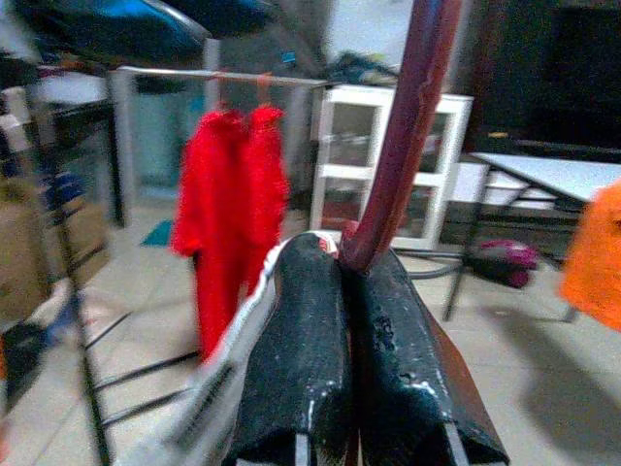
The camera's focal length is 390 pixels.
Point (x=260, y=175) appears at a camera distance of 100 centimeters.
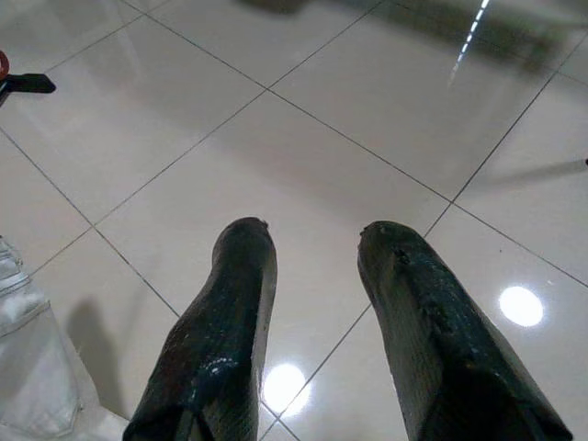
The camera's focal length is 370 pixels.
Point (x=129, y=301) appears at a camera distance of 76 centimeters.
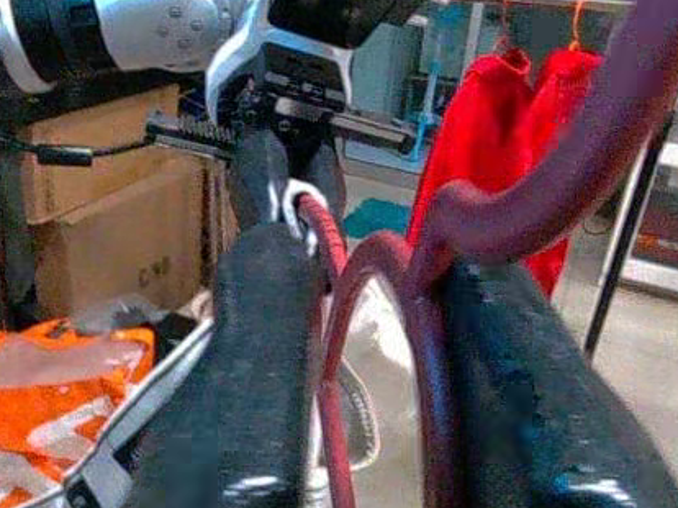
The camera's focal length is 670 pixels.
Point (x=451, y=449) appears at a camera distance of 7 centimeters.
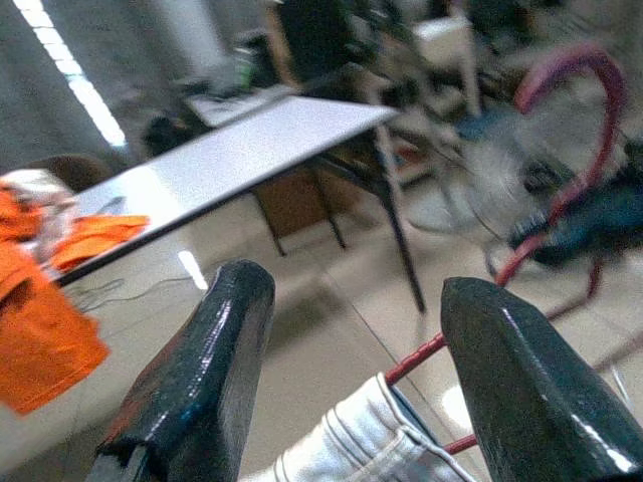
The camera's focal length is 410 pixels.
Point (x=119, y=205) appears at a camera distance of 109 centimeters.
